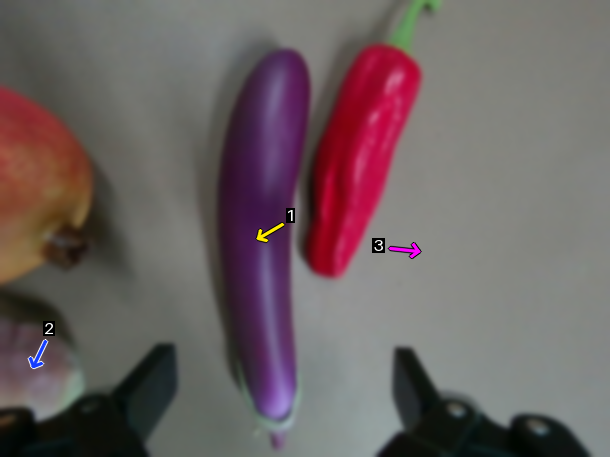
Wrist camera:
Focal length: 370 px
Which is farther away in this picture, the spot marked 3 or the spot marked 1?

The spot marked 3.

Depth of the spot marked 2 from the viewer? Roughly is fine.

Approximately 17 cm.

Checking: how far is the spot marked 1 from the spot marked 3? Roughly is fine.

Approximately 13 cm.

